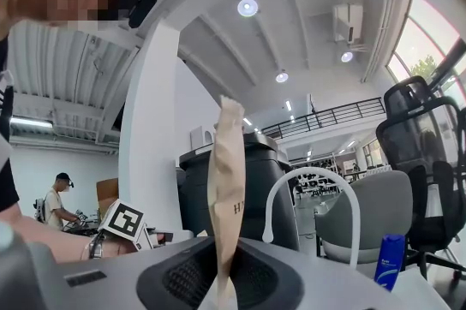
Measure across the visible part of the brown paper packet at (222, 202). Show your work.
Real size ≈ 2.3 cm
Edges: (208, 202), (243, 204)
Size in pixels = √((243 - 208)² + (204 - 202)²) = 35 px
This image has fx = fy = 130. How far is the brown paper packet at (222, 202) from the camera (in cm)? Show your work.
Distance = focal length · real size / size in pixels = 130 · 2.3 / 35 = 8.5 cm
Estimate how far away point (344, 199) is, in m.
0.34
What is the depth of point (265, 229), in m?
0.31
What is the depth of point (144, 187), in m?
0.49
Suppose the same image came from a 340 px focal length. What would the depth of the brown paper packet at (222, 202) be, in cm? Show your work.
Distance = focal length · real size / size in pixels = 340 · 2.3 / 35 = 22.3 cm
